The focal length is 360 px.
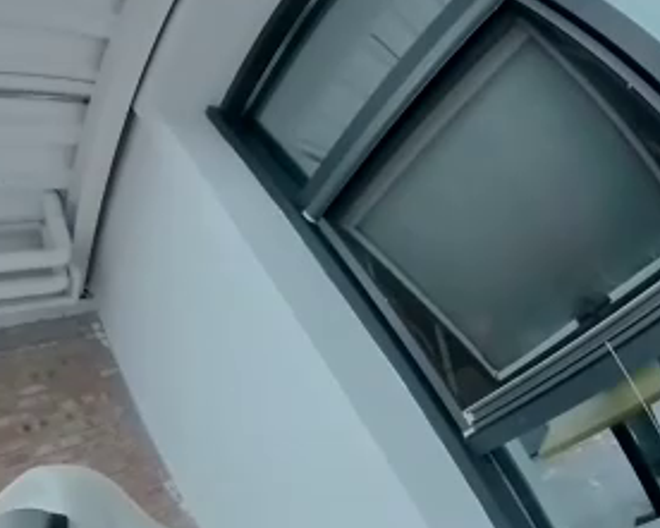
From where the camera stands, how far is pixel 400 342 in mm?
924

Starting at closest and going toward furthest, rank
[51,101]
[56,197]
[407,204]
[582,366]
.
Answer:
[582,366] < [407,204] < [51,101] < [56,197]

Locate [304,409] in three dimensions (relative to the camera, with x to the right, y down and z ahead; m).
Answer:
(-0.059, 0.338, 0.799)

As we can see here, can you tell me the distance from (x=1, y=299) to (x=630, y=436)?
2530 mm

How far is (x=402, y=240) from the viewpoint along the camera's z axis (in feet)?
3.446

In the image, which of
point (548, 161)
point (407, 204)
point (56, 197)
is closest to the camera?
point (548, 161)

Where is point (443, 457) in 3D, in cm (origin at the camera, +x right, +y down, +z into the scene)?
(27.1, 43.1, 73.1)

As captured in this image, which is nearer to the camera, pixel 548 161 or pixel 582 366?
pixel 582 366

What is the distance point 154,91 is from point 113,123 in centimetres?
24.0

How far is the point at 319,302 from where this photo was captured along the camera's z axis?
896mm

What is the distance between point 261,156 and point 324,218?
1.201 ft

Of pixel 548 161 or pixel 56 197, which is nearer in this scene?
pixel 548 161

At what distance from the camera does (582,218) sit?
29.93 inches

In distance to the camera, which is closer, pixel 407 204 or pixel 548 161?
pixel 548 161

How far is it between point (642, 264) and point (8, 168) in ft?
7.577

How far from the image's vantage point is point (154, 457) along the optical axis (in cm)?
147.8

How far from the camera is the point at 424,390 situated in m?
0.837

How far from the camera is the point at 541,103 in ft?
2.659

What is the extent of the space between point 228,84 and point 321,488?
4.845 ft

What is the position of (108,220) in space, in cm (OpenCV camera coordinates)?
(-103.9, -25.7, 162.9)

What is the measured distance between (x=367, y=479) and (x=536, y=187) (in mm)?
775

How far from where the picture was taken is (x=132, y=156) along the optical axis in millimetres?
1390

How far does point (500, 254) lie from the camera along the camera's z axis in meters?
0.878
